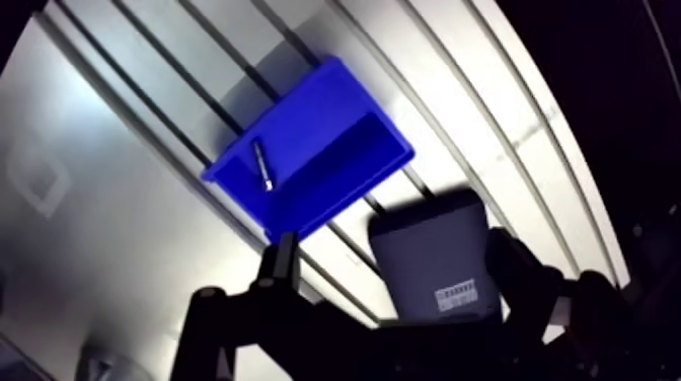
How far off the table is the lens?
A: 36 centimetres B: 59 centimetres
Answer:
A
